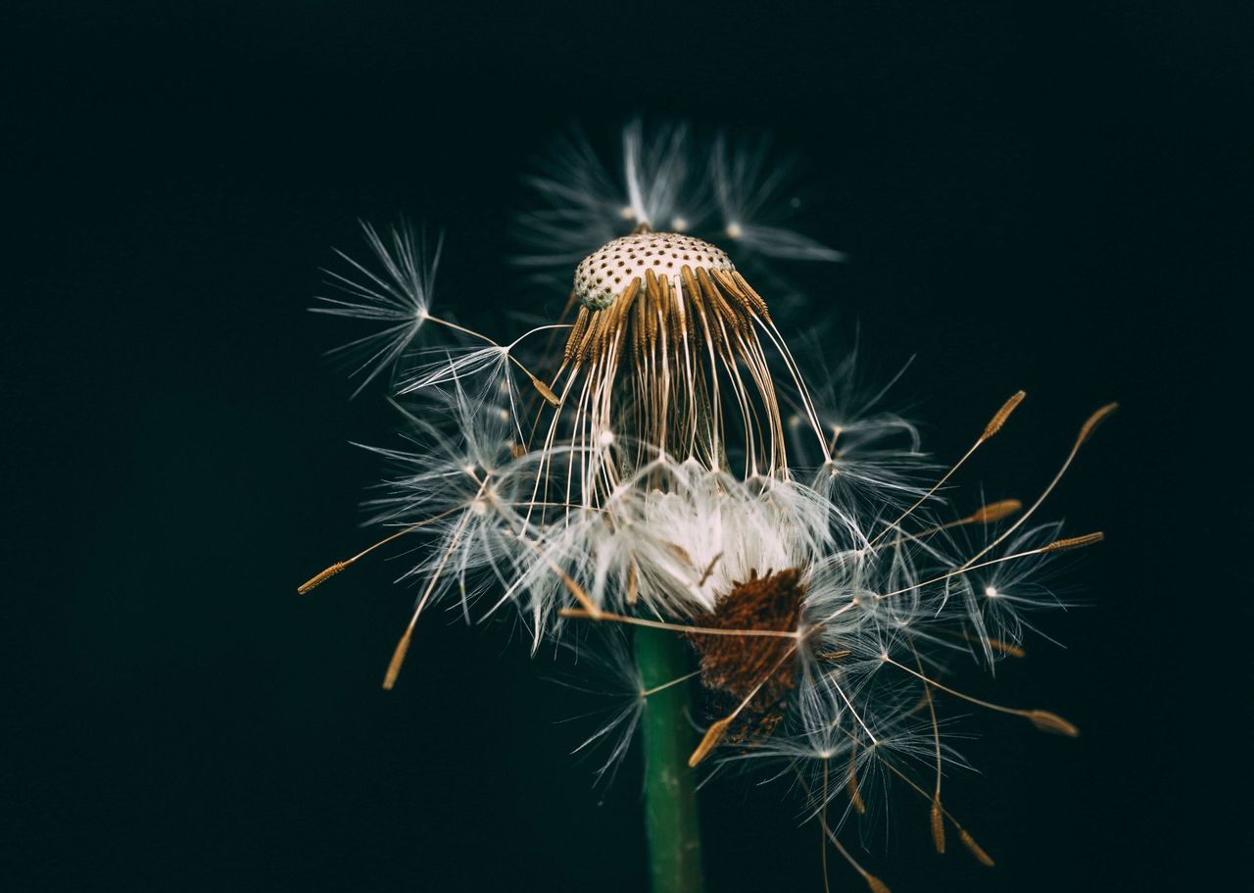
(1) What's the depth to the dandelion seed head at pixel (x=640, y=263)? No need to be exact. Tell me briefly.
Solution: The distance from the camera to the dandelion seed head at pixel (x=640, y=263) is 9 centimeters.
